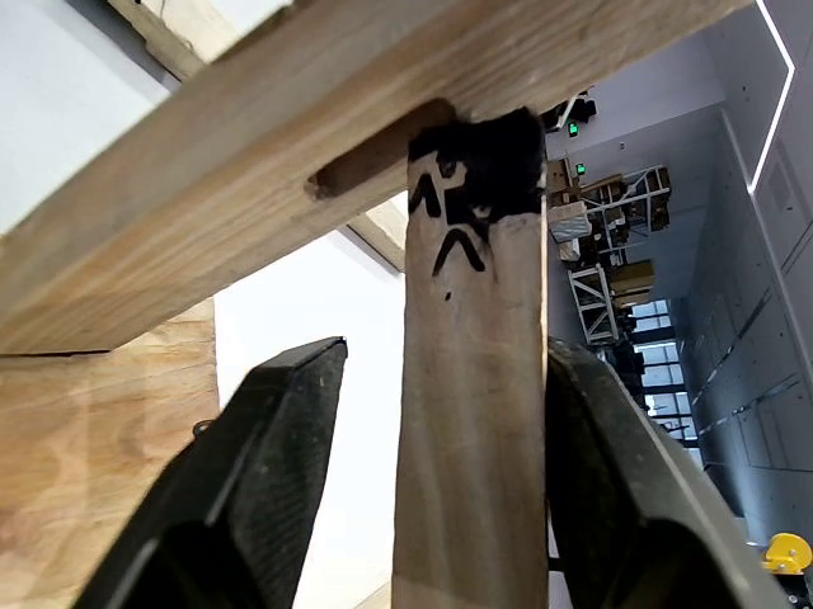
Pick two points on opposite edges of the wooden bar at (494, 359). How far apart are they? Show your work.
True size ≈ 2.6 cm
Edges: (404, 359), (543, 359)
Apparent size = 543 - 404 = 139 px
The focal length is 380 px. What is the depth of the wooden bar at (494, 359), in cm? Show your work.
Distance = focal length × true size / apparent size = 380 × 2.6 / 139 = 7.1 cm
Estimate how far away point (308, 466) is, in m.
0.072
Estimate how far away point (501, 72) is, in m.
0.067
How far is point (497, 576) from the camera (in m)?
0.070
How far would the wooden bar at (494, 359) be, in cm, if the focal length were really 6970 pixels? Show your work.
Distance = focal length × true size / apparent size = 6970 × 2.6 / 139 = 130.4 cm
